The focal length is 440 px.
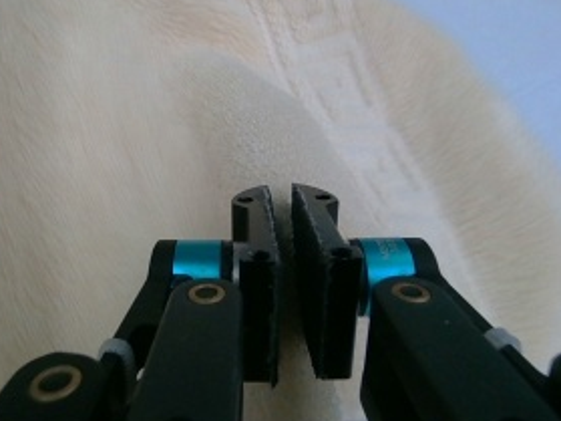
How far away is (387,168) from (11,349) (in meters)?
0.143

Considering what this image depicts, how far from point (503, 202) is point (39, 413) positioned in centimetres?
17.2

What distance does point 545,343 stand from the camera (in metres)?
0.162

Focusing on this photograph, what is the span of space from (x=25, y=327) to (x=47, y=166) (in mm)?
64

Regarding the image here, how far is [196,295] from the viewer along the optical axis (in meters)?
0.070

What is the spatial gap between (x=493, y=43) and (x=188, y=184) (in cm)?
19.2

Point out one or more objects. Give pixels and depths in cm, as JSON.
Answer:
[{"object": "towel", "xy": [11, 168], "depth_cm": 15.5}]

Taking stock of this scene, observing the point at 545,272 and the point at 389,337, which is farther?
the point at 545,272

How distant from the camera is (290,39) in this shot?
20.0cm

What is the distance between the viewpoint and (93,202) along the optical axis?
155mm

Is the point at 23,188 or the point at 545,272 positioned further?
the point at 545,272

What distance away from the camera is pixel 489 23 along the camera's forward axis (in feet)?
0.836

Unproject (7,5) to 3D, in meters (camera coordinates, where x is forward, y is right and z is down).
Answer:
(0.167, -0.112, -0.084)

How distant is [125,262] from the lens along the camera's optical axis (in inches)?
5.40

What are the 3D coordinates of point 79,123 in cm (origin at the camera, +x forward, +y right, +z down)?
(16.7, -8.1, -3.5)

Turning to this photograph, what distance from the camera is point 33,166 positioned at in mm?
158

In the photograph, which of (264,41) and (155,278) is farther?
(264,41)

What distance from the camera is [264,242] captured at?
0.084 meters
